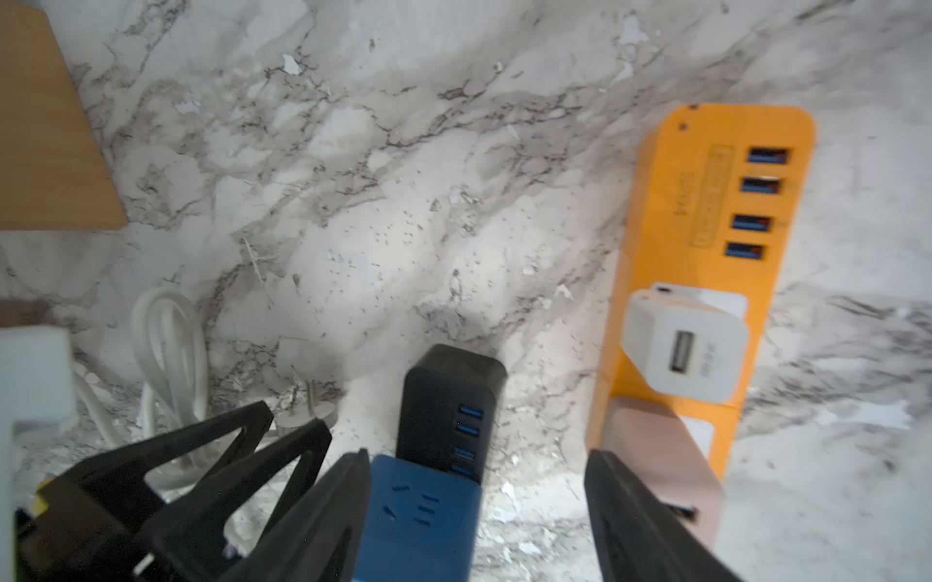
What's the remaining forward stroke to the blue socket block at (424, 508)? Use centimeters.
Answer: 2.5 centimeters.
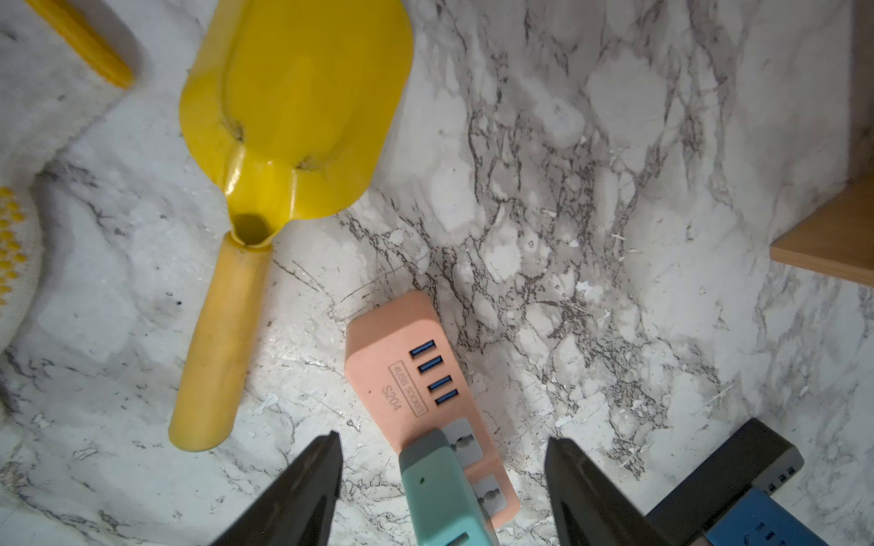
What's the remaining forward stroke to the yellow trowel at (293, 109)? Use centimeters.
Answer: 5.8 centimeters.
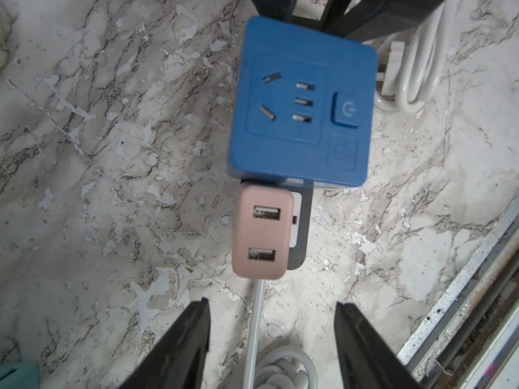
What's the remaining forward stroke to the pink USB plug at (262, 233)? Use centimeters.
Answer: 2.3 centimeters.
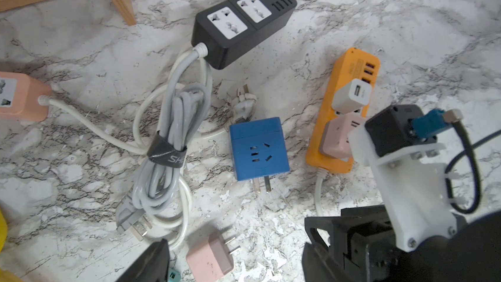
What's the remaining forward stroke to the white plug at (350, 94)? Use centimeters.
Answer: 16.9 centimeters.
